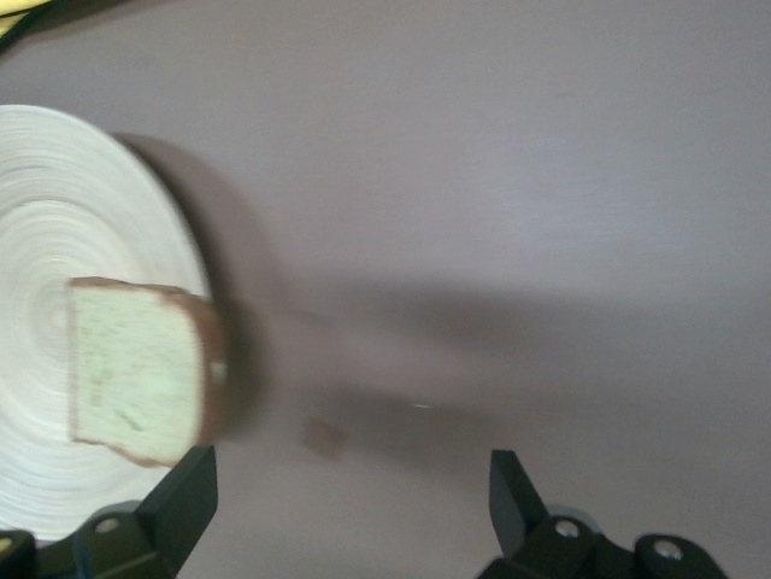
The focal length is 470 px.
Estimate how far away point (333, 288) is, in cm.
30.7
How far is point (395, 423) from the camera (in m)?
0.30
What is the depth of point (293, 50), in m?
0.30
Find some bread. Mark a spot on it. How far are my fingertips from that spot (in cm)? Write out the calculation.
Where the fingertips would meet: at (357, 461), depth: about 16.4 cm
Bread: at (148, 343), depth: about 27.7 cm
Ahead = object depth - fingertip depth = 27.7 - 16.4 = 11.3 cm
Right of the fingertips: about -13.3 cm
Down from the fingertips: about -2.9 cm
Straight-line distance = sqrt(ahead^2 + right^2 + down^2) = sqrt(11.3^2 + (-13.3)^2 + (-2.9)^2) = 17.7 cm
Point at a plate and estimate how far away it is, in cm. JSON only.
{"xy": [84, 210], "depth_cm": 32.5}
